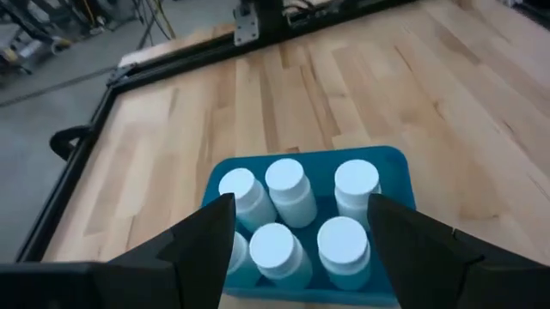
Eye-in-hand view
If the gripper were moved 110 millimetres forward, would its fingertips pass beyond the bottle @ (289, 185)? Return a boolean. false
Picture-wise, does getting the teal-blue basket @ (335, 295) to the bottle @ (289, 185) require moving it down or up? up
What's the horizontal direction, as seen in this image, that the teal-blue basket @ (335, 295) should be moved to line up with the gripper? left
